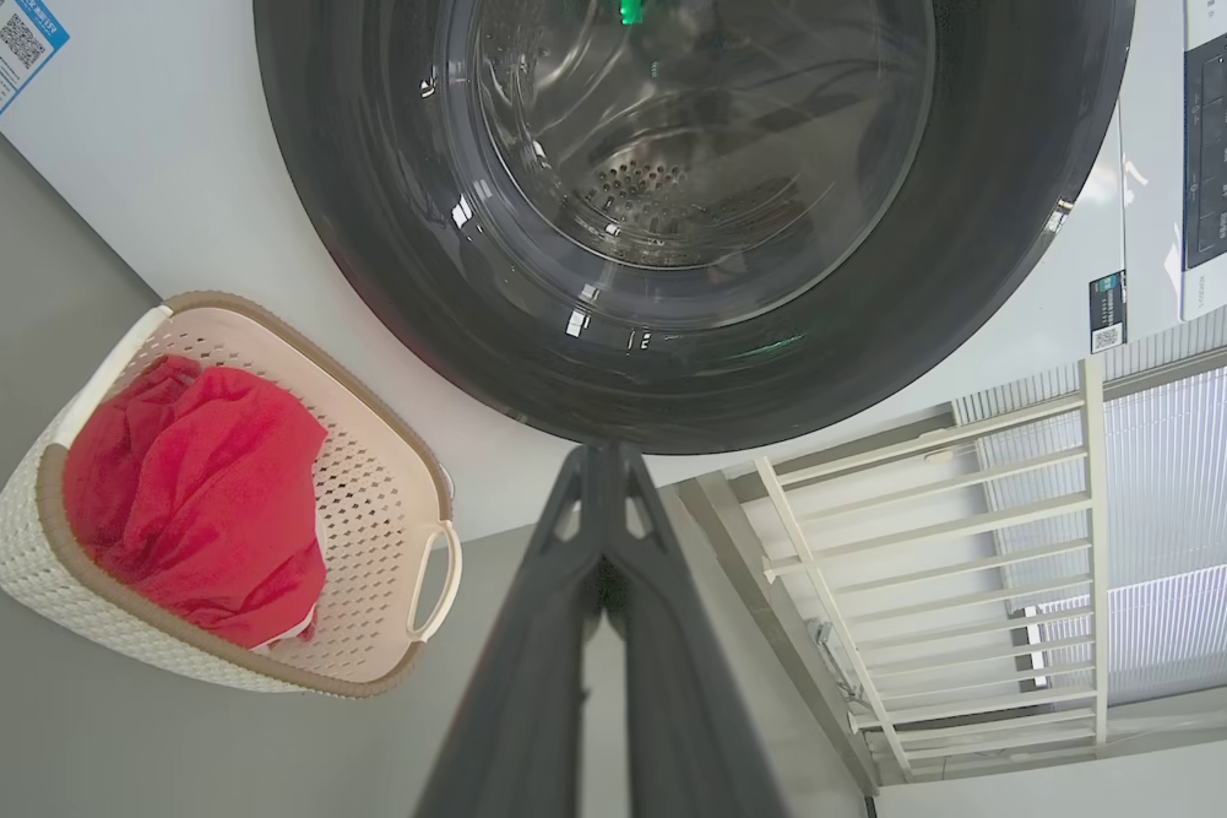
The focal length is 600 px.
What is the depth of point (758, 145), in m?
0.400
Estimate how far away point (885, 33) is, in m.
0.338
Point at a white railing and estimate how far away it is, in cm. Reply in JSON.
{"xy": [948, 526], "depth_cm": 164.9}
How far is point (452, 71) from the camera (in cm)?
38.9
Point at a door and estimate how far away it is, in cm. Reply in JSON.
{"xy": [370, 180], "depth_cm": 38.1}
